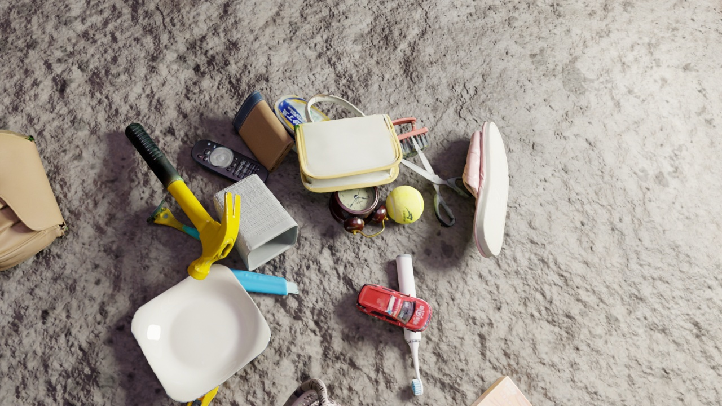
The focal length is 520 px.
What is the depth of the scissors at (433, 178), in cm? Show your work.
Edges: (403, 139), (455, 220)
Actual span parallel to the image plane ~ 17.0 cm
Span in the image = sqrt((455 - 403)**2 + (220 - 139)**2) = 96 px
Distance = focal length * actual span / span in the image = 520 * 17.0 / 96 = 92.1 cm
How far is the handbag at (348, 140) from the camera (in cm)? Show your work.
Edges: (295, 146), (400, 146)
Actual span parallel to the image plane ~ 17.5 cm
Span in the image = 400 - 295 = 105 px
Distance = focal length * actual span / span in the image = 520 * 17.5 / 105 = 86.7 cm
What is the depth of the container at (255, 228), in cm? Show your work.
Edges: (236, 182), (277, 255)
Actual span parallel to the image plane ~ 13.1 cm
Span in the image = sqrt((277 - 236)**2 + (255 - 182)**2) = 84 px
Distance = focal length * actual span / span in the image = 520 * 13.1 / 84 = 81.1 cm
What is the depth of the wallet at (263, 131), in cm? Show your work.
Edges: (242, 103), (283, 158)
Actual span parallel to the image plane ~ 11.8 cm
Span in the image = sqrt((283 - 242)**2 + (158 - 103)**2) = 69 px
Distance = focal length * actual span / span in the image = 520 * 11.8 / 69 = 88.9 cm
